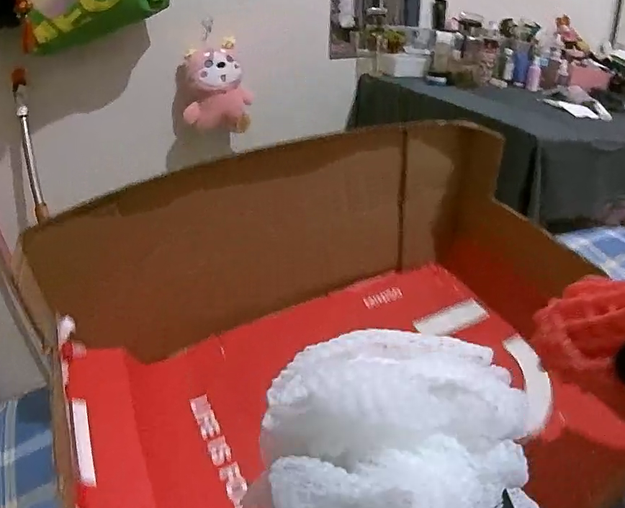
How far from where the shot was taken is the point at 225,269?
31.9 cm

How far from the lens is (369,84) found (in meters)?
1.203

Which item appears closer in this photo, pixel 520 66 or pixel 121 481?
pixel 121 481

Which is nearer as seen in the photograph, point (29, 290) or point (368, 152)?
point (29, 290)

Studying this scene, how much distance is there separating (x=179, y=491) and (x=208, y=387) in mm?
83

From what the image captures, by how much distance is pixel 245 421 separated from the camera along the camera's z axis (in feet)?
0.873

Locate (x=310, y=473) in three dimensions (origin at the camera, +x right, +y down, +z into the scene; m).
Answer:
(-0.001, 0.044, 0.082)

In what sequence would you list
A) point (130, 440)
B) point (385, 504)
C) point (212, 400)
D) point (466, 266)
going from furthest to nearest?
point (466, 266), point (212, 400), point (130, 440), point (385, 504)

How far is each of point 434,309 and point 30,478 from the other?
13.49 inches

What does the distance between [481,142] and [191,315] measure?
26.8cm

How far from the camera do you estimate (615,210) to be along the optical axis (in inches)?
47.10

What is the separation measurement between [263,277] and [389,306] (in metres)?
0.105

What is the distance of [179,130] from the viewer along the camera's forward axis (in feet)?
3.671

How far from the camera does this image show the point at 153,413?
0.896 ft

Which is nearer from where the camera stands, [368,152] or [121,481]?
[121,481]

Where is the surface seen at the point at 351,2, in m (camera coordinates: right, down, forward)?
(0.068, -0.729, 1.119)

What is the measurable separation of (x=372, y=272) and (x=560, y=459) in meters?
0.219

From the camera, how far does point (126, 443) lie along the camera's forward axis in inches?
9.08

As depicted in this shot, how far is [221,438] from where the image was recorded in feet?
0.841

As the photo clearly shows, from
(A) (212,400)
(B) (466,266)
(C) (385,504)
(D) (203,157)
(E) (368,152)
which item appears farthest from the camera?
(D) (203,157)

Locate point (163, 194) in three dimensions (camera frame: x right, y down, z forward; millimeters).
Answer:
(-96, -42, 272)

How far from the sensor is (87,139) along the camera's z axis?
1.015 m

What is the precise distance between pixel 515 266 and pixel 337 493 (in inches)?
12.42
